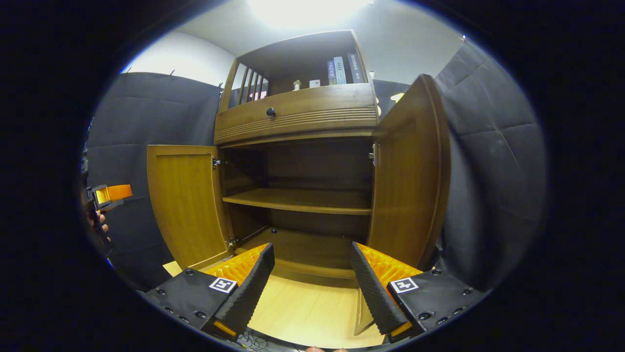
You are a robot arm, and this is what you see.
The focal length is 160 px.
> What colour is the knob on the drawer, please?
Black
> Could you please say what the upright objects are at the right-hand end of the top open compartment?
Books
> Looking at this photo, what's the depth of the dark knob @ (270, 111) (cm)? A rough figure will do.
about 40cm
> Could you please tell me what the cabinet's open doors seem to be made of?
They seem to be made of wood.
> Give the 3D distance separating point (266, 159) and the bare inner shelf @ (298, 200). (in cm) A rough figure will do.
about 43cm
